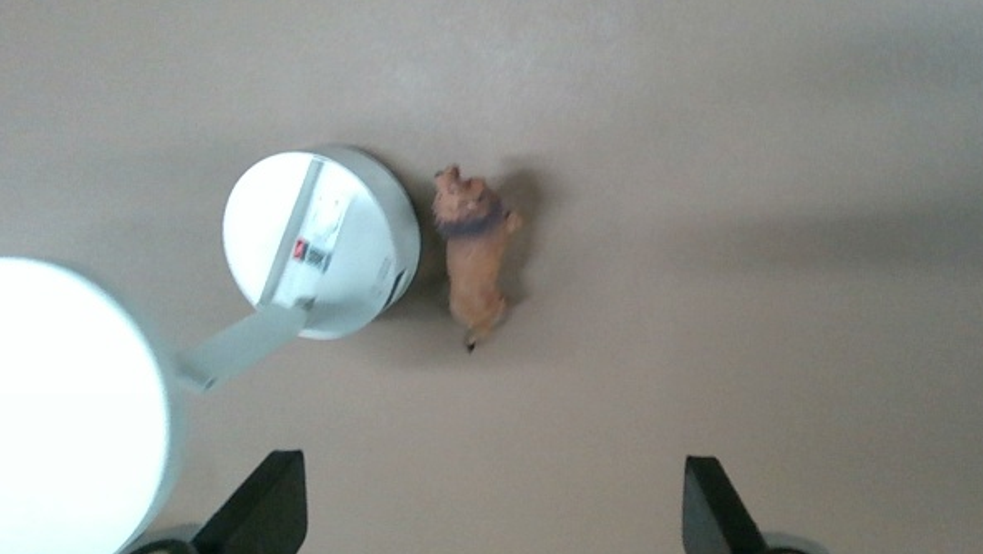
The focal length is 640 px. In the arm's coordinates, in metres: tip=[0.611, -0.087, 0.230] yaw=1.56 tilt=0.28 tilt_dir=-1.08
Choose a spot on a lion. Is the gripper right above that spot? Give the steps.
Lion: at (471, 252)
Going straight down, the gripper lands at: (613, 267)
Gap right in the image ≈ -0.066 m
Gap up in the image ≈ 0.021 m
Image right, in the arm's axes = (cos(yaw), sin(yaw)) = (cos(1.56), sin(1.56)) = (0.011, 1.000)
Image up, in the arm's axes = (-sin(yaw), cos(yaw)) = (-1.000, 0.011)
Move = gap right × image right + gap up × image up = -0.066 × (0.011, 1.000) + 0.021 × (-1.000, 0.011) = (-0.022, -0.066) m
Target = tip + move = (0.611, -0.087) + (-0.022, -0.066) = (0.589, -0.153) m
Length of the move = √((-0.022)² + (-0.066)²) = 0.070 m
Lined up (within 0.02 m)? 0.070 ≥ 0.02, so no
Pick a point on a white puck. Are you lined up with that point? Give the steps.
White puck: at (324, 242)
Going straight down, the gripper lands at: (613, 267)
Gap right in the image ≈ -0.177 m
Gap up in the image ≈ 0.015 m
Image right, in the arm's axes = (cos(yaw), sin(yaw)) = (cos(1.56), sin(1.56)) = (0.011, 1.000)
Image up, in the arm's axes = (-sin(yaw), cos(yaw)) = (-1.000, 0.011)
Move = gap right × image right + gap up × image up = -0.177 × (0.011, 1.000) + 0.015 × (-1.000, 0.011) = (-0.017, -0.177) m
Target = tip + move = (0.611, -0.087) + (-0.017, -0.177) = (0.594, -0.264) m
Length of the move = √((-0.017)² + (-0.177)²) = 0.178 m
Lined up (within 0.02 m)? 0.178 ≥ 0.02, so no
